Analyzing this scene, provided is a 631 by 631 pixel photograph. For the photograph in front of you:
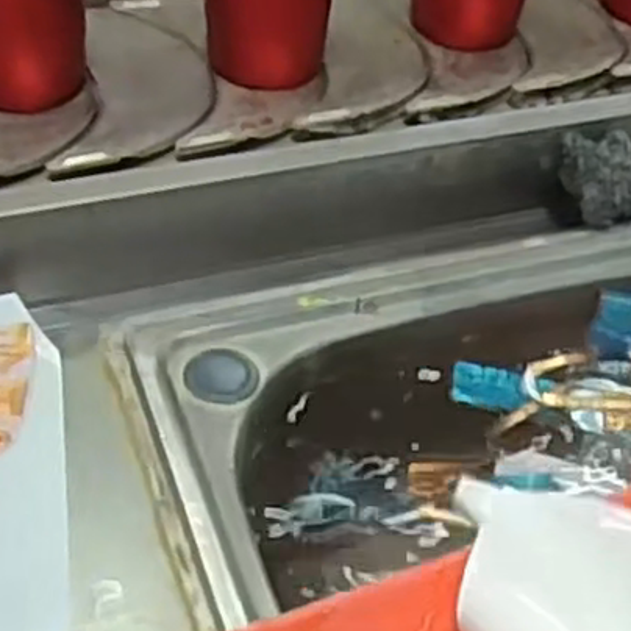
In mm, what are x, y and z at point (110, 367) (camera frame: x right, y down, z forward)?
(-106, 27, 552)

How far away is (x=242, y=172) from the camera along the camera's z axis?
657 millimetres

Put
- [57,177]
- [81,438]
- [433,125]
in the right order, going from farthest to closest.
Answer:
[433,125] → [57,177] → [81,438]

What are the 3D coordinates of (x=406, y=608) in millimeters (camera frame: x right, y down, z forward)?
(38, 123, 449)

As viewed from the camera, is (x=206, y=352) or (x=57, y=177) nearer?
(x=206, y=352)

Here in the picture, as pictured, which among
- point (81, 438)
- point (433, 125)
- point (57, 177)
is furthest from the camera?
point (433, 125)

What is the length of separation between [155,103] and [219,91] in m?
0.045

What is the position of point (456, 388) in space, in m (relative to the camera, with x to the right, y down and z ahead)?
(0.079, 0.041, 0.603)

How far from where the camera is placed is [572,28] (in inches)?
30.59

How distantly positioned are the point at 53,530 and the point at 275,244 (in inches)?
10.14

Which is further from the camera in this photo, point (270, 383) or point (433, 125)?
point (433, 125)

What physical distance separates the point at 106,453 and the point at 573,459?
0.816 ft

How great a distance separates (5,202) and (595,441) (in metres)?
0.354

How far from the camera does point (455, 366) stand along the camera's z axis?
23.77 inches

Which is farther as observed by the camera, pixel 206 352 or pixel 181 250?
pixel 181 250

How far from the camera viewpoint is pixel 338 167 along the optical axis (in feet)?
2.139

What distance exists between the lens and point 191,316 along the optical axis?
1.924 ft

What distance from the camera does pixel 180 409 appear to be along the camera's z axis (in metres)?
0.531

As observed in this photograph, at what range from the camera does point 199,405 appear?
534 mm

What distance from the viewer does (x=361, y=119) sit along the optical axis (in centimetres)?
67.0

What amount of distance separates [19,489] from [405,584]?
0.597 feet

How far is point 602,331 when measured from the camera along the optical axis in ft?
2.066

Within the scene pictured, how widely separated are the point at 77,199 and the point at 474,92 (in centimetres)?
26.3
